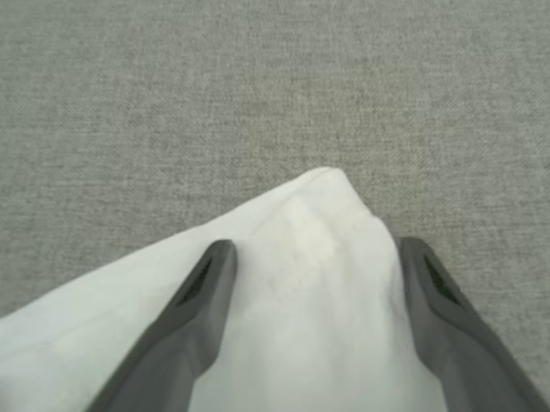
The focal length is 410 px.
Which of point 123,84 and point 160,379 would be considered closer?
point 160,379

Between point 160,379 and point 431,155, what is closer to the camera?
point 160,379

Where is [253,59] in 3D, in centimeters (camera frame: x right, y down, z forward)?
(-0.7, -4.8, 13.5)

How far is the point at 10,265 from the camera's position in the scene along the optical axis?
11.1 centimetres

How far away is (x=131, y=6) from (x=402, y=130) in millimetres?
103

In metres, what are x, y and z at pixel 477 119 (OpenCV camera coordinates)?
(0.063, -0.027, 0.123)

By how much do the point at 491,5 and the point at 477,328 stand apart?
4.94 inches

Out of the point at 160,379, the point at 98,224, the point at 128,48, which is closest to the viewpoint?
the point at 160,379

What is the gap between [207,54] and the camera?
0.446 feet

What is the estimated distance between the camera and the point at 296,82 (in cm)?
13.0

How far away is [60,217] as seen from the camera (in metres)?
0.115

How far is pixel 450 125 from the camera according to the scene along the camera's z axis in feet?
0.402

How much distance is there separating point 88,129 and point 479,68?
125 millimetres

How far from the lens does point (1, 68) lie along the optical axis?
0.447ft

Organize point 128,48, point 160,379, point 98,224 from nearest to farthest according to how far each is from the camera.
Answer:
point 160,379
point 98,224
point 128,48

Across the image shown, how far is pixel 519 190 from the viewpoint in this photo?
0.114m

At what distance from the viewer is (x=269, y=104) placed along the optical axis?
127 mm

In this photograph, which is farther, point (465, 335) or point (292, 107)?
point (292, 107)

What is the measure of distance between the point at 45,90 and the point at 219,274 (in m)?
0.089

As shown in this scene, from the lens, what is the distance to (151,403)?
66 millimetres

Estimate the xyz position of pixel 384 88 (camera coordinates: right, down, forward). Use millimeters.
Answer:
(35, -37, 129)

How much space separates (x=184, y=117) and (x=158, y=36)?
35 mm

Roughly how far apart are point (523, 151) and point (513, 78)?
28mm
